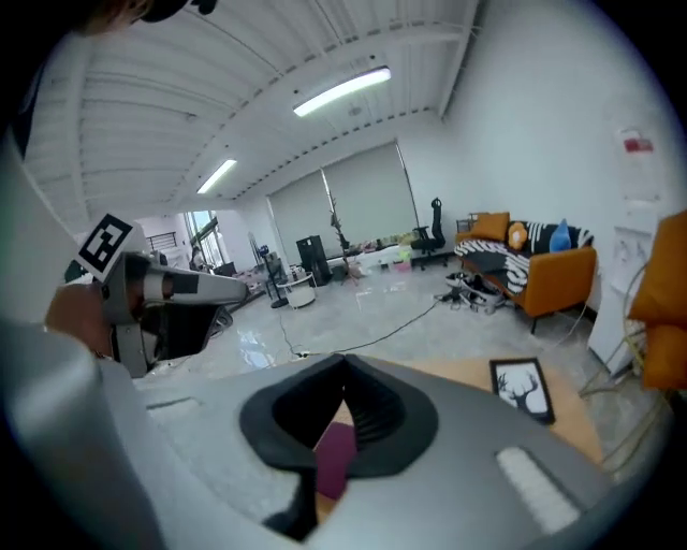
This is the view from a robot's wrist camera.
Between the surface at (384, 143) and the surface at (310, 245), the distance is 2.67 m.
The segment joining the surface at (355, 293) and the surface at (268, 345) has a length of 1.47 m.
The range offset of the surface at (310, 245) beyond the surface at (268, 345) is 1.44 m.
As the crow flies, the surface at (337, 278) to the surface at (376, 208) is 1.77 m.
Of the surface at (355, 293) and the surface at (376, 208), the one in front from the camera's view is the surface at (355, 293).
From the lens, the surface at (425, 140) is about 2.43 m away.
